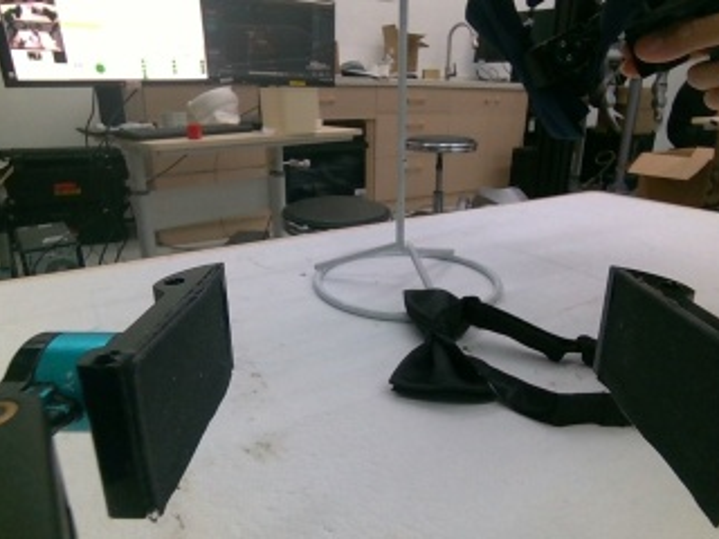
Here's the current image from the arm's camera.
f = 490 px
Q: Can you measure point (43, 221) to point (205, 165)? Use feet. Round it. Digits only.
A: 3
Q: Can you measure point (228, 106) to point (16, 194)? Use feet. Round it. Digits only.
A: 4
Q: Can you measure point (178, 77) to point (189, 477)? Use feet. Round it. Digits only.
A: 6
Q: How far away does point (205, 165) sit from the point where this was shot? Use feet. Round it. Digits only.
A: 8
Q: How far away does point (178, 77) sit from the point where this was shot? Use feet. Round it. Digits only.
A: 5
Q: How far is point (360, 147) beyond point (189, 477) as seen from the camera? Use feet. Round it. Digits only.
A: 9
